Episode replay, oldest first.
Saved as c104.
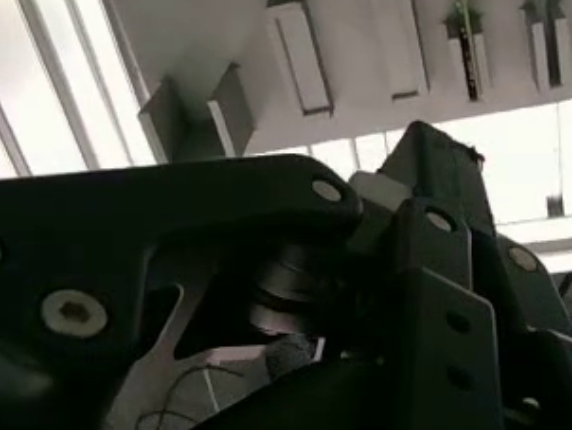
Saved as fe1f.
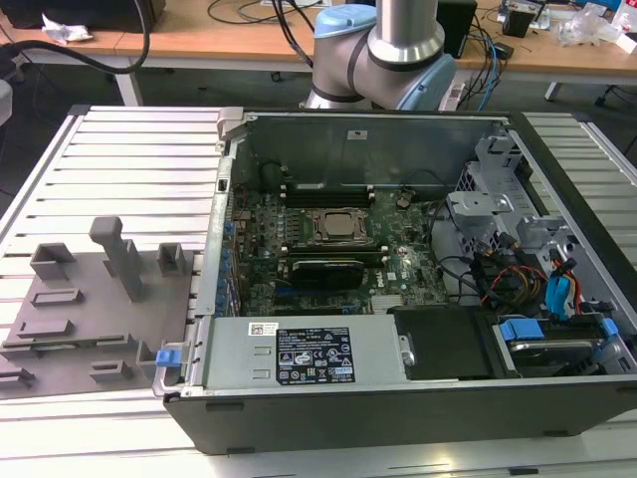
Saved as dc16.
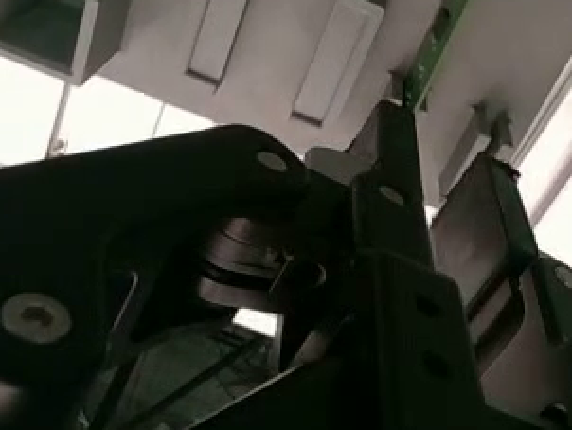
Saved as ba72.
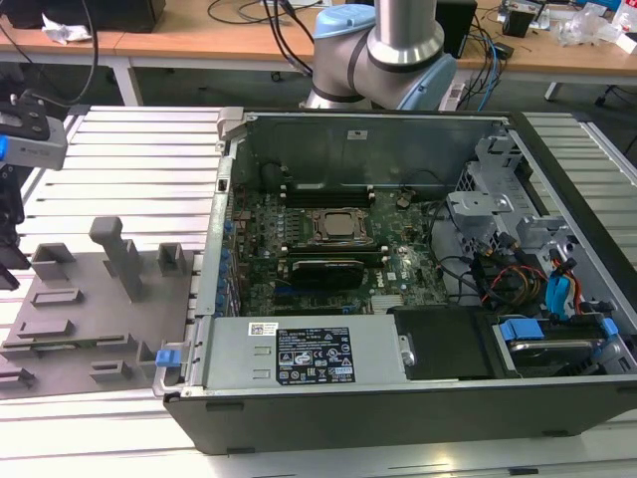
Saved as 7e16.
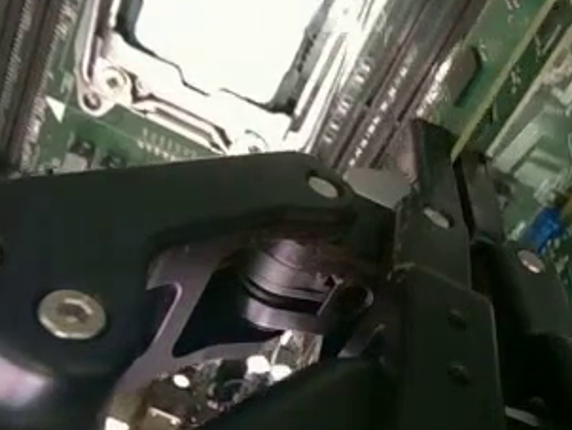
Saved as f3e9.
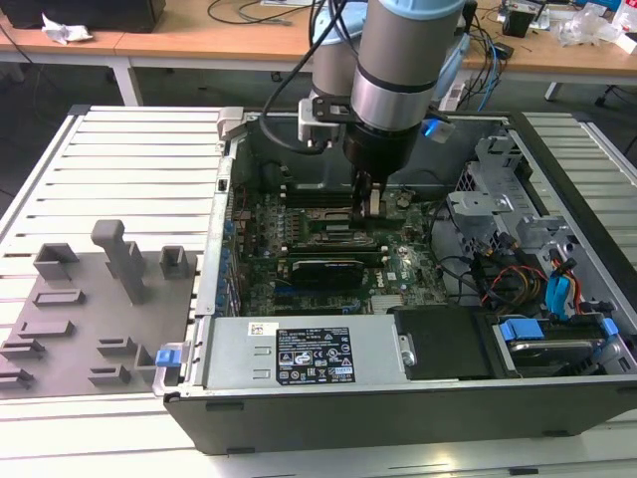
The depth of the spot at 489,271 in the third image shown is 13.1 cm.
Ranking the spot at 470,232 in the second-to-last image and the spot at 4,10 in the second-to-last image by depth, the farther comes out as the spot at 4,10 in the second-to-last image.
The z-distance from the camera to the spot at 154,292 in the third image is 10.4 cm.
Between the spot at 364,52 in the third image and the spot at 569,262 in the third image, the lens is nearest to the spot at 364,52 in the third image.
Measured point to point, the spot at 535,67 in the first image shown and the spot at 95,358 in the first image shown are 29.3 cm apart.
